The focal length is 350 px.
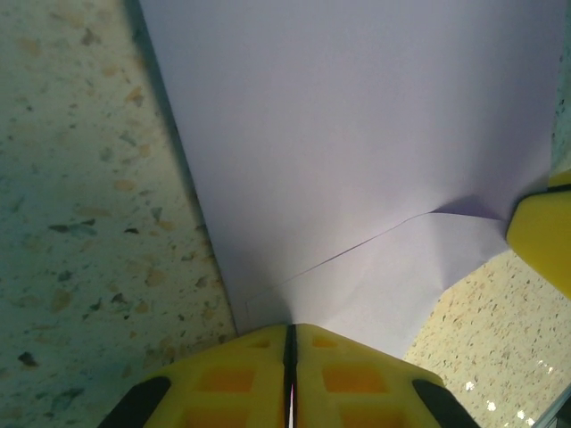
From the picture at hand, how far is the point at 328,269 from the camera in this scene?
0.305 ft

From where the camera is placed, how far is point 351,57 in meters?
0.077

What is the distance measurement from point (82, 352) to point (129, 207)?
30mm

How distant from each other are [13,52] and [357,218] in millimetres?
76

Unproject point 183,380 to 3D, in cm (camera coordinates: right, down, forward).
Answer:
(-1.8, 3.0, 6.2)

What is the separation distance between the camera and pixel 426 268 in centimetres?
11.5

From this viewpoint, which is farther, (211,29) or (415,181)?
(415,181)

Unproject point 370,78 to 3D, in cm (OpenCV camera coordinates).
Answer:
(2.0, -3.2, 8.1)

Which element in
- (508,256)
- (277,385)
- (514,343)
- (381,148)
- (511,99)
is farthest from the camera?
(514,343)

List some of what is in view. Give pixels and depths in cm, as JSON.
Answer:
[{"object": "sheet", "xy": [357, 134], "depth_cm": 8.4}]

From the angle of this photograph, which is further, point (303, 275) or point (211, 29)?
point (303, 275)

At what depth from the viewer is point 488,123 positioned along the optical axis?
0.108 metres

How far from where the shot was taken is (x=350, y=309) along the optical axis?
10.2cm

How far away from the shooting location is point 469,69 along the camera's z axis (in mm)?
97

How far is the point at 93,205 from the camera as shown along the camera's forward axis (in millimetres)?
60

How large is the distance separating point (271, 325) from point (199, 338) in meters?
0.018

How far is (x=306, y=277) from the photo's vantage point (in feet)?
0.295

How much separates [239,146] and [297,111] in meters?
0.015
